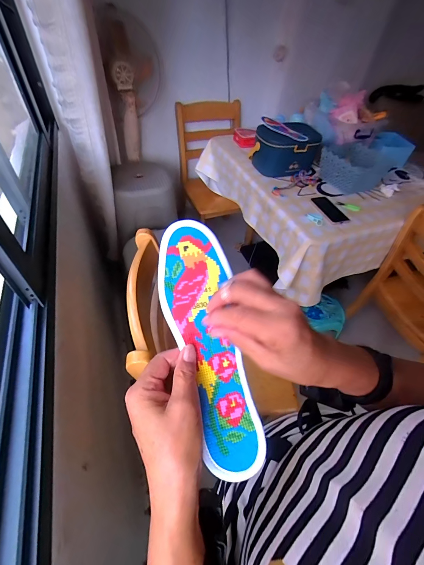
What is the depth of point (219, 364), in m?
0.247
